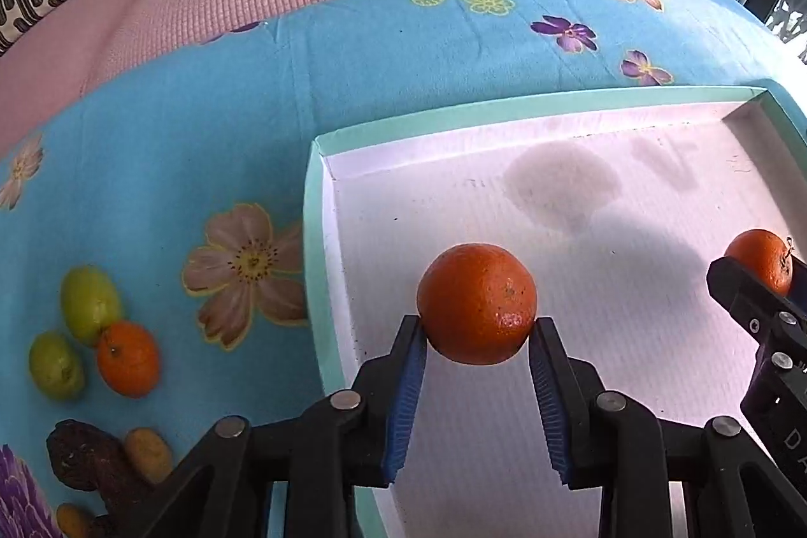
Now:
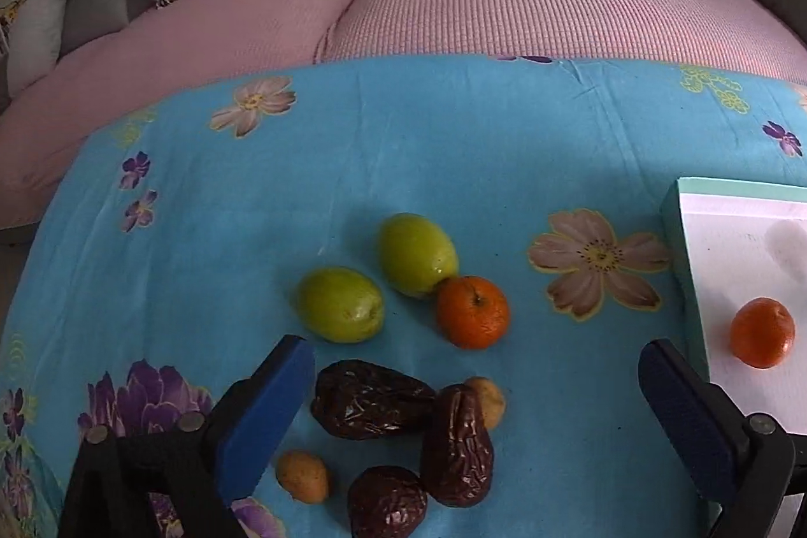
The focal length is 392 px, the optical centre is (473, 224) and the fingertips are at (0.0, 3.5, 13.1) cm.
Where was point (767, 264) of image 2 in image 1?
[505, 217]
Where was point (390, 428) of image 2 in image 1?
[92, 482]
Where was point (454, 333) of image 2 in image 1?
[116, 385]
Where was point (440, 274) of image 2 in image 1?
[98, 325]
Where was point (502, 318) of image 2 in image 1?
[142, 364]
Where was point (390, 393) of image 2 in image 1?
[83, 450]
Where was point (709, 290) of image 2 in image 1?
[393, 279]
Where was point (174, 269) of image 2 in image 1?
out of view
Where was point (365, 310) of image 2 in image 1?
[58, 374]
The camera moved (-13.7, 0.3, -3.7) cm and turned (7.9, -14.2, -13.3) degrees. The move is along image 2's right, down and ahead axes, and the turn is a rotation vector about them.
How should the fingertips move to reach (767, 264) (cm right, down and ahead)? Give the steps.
Match in image 1: (505, 217)
Lens distortion: too large to triangulate
Estimated depth ≈ 20.2 cm
Right of the camera ≈ 19.2 cm
Down from the camera ≈ 2.7 cm
Offset = (right, down, depth) − fingertips = (19.2, 2.7, 20.2) − (0.0, 3.5, 13.1) = (19.2, -0.8, 7.1) cm
Between the fingers? no
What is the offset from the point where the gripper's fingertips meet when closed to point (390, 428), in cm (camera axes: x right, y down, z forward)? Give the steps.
Match in image 1: (92, 482)
Lens distortion: too large to triangulate
Estimated depth ≈ 14.6 cm
Right of the camera ≈ -3.5 cm
Down from the camera ≈ 8.5 cm
Offset = (right, down, depth) − fingertips = (-3.5, 8.5, 14.6) − (0.0, 3.5, 13.1) = (-3.5, 5.0, 1.5) cm
Between the fingers? no
